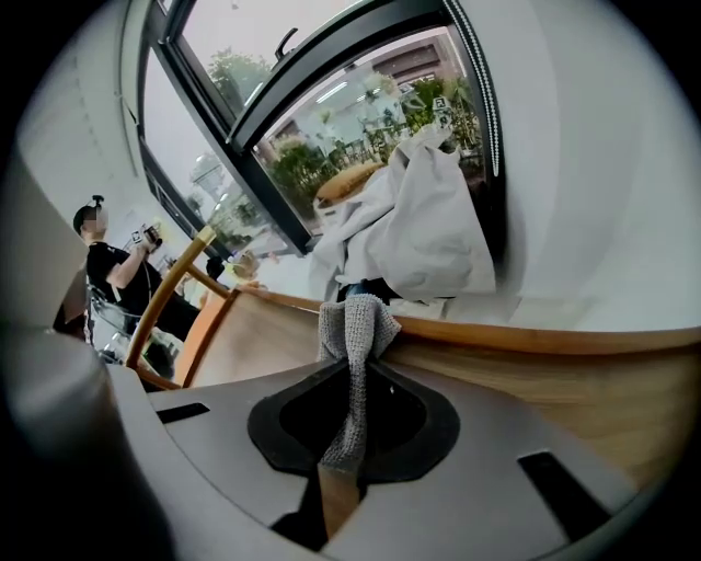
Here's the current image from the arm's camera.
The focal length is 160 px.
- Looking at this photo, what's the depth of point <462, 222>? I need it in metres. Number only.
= 0.196
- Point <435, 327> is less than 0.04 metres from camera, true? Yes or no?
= no
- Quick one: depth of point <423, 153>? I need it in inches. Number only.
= 8.8
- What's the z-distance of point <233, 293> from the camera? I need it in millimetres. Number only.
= 297
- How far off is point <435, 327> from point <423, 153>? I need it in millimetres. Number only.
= 274
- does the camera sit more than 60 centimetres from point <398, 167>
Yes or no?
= no
